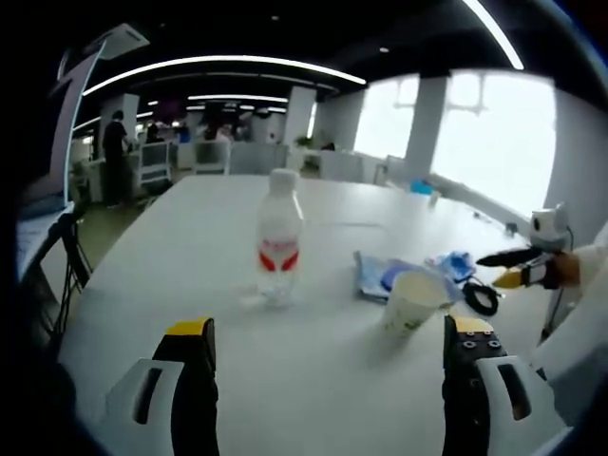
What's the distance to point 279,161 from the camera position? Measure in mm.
around 1458 millimetres
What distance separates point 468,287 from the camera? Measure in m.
around 0.348 metres
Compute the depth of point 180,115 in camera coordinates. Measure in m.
around 2.265 metres
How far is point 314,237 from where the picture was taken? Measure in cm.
around 47.0 centimetres
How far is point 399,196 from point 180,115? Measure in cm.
around 351.2 centimetres
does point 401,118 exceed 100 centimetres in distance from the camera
yes
